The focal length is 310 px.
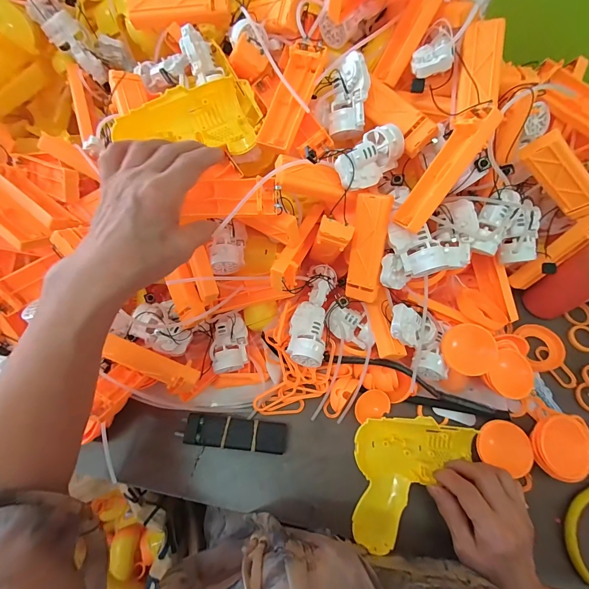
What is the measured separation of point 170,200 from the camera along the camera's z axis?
0.721 feet

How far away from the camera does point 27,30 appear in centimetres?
35.8

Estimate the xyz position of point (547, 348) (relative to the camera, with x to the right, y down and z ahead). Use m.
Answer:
(0.318, 0.067, 0.393)

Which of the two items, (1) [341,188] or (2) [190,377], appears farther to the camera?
(2) [190,377]

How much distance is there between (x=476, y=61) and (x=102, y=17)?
0.447 m

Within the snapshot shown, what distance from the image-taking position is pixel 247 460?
349 mm

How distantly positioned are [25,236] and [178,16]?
28.2 cm

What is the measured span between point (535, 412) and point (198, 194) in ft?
1.441

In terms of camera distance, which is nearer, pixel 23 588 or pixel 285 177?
pixel 23 588

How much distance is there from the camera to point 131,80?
336 millimetres

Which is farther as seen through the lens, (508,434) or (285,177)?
(508,434)

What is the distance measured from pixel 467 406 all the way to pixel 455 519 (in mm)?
116

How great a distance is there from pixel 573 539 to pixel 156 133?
57.2cm

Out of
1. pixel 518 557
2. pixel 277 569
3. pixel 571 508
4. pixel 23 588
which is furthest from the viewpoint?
pixel 571 508

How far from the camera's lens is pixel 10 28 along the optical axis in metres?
0.350

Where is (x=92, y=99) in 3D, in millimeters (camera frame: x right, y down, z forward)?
(-254, -245, 394)

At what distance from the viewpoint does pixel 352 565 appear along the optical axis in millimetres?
220

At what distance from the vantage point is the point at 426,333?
34.9 cm

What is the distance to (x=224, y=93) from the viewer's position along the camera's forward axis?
32.0 centimetres

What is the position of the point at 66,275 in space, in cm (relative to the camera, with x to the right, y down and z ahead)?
(-14.9, -1.2, 20.4)

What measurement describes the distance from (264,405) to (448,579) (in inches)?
8.66

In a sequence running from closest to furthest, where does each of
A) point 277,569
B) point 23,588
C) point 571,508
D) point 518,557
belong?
1. point 23,588
2. point 277,569
3. point 518,557
4. point 571,508

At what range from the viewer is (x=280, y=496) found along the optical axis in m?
0.334
